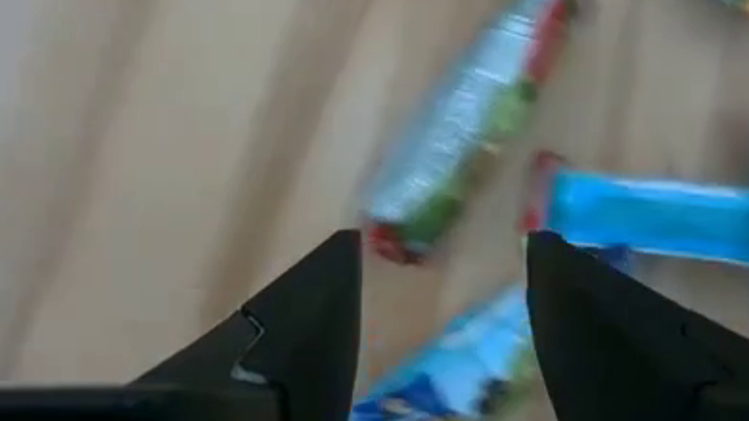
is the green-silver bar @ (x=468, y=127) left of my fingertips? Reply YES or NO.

NO

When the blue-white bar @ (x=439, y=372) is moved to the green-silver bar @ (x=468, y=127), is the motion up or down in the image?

Up

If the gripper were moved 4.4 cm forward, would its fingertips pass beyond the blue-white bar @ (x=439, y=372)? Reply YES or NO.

NO

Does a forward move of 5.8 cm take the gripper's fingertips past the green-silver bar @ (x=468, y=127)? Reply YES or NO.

NO

